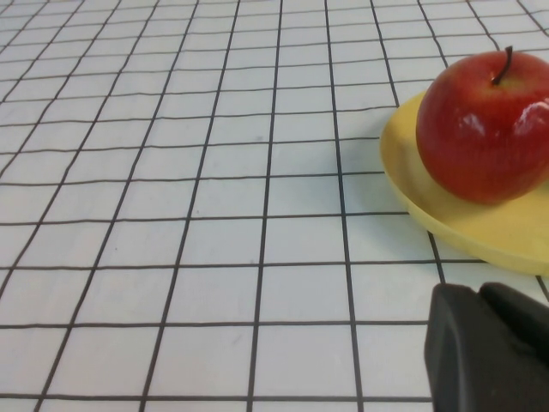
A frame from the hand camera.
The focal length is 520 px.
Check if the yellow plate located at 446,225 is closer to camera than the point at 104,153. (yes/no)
yes
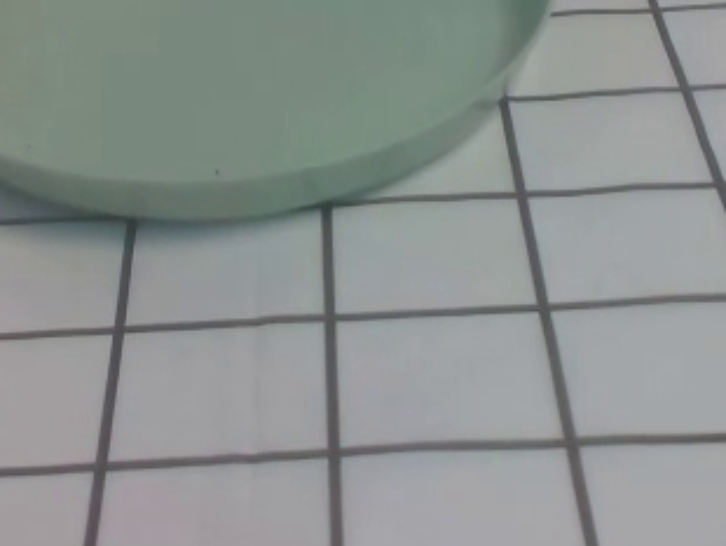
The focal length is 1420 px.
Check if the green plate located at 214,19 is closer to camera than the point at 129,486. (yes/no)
no
